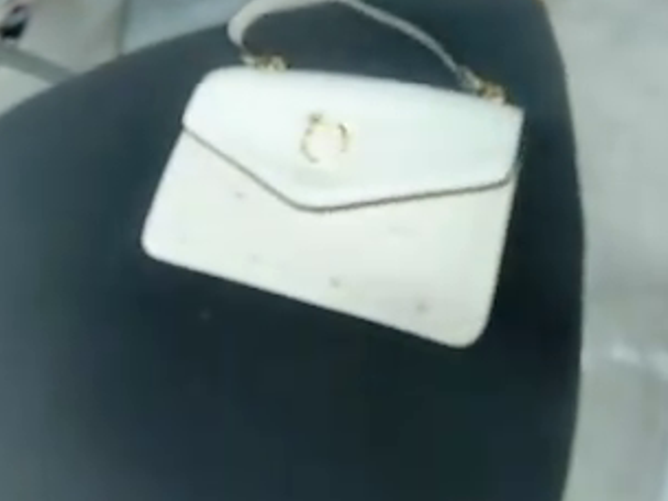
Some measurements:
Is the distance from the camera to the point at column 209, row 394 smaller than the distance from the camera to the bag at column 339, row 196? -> nope
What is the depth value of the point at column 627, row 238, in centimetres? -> 77cm
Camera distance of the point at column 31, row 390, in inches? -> 15in
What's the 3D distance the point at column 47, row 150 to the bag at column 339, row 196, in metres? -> 0.34m
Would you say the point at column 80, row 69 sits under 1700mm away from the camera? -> yep
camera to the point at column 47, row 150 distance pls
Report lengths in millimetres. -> 400mm
